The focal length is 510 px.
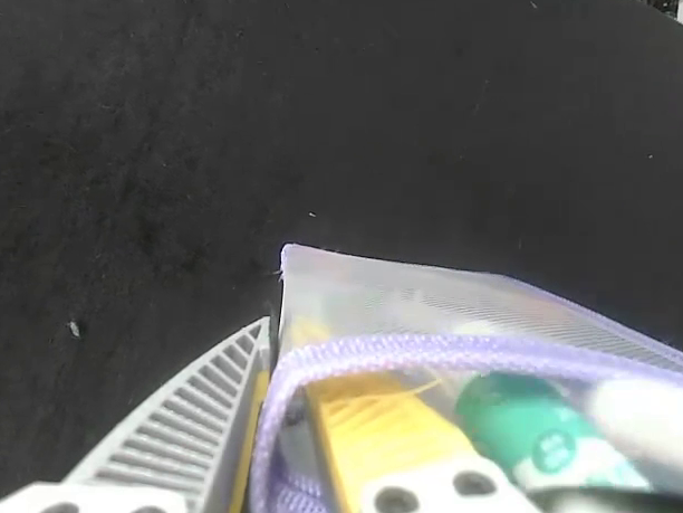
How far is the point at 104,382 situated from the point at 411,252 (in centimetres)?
18.0

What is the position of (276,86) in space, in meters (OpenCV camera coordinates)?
(-0.037, -0.096, 0.286)

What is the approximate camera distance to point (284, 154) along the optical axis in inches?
11.21

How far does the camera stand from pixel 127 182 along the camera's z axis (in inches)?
10.53

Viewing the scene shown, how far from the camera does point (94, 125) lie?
0.265 meters

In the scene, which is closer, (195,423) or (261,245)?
(195,423)

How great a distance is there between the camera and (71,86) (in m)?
0.264

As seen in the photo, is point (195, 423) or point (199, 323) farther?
point (199, 323)

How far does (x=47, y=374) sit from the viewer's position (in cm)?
25.7

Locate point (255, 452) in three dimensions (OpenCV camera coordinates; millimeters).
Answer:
(-17, 39, 101)

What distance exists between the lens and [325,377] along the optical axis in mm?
105

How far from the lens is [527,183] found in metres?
0.314

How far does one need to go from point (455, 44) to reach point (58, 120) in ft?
0.752

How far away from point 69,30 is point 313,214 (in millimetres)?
160

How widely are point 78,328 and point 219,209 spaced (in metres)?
0.093

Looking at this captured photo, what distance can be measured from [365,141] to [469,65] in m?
0.082

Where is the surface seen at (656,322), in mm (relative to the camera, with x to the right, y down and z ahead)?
(201, 42, 329)

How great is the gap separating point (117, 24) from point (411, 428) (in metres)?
0.271

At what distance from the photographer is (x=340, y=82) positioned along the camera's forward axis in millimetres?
293

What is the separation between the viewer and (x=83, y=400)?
26.0 cm
